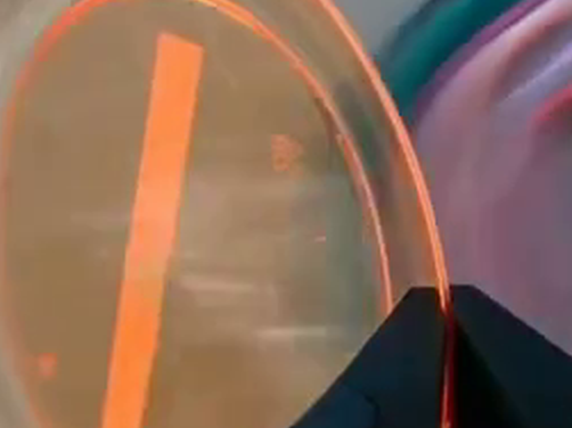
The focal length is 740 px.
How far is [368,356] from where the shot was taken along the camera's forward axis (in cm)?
8.0

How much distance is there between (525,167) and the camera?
0.738 ft

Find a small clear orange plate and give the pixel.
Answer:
[158,160]

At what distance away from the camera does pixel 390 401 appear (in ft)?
0.226

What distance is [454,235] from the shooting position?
229mm

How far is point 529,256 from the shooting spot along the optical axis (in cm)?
21.8

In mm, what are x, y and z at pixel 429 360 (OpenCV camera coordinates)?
(16, 16, 78)

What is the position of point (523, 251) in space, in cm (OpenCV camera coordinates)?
(7.3, 1.1, 21.9)

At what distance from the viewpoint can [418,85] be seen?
0.824 feet

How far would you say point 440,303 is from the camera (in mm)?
97

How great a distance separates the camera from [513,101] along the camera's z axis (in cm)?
23.1
